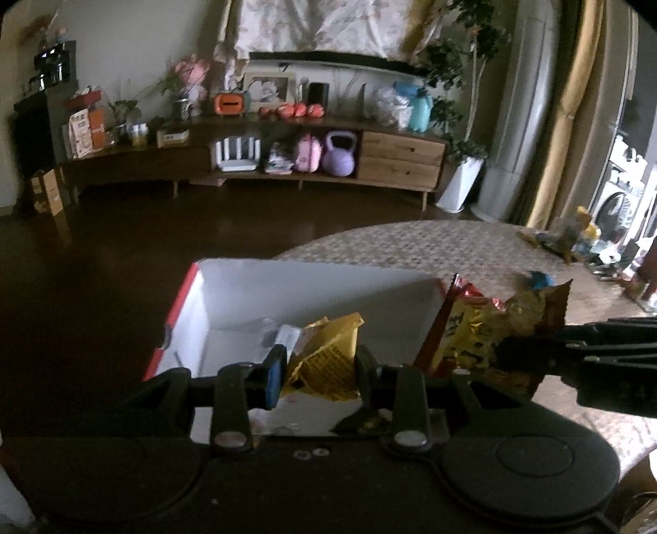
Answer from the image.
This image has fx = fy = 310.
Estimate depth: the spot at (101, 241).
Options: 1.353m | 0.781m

1.353m

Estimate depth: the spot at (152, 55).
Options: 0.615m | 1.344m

1.344m

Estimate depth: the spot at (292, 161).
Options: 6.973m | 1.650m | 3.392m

1.650m

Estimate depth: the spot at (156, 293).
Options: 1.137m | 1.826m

1.137m

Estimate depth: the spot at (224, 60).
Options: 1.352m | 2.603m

1.352m

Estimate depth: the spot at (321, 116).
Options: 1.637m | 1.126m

1.637m

